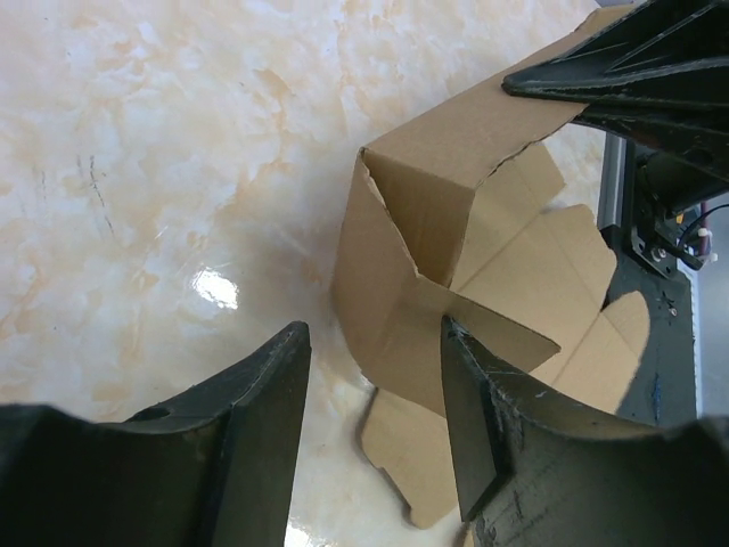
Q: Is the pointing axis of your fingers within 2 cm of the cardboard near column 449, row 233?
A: No.
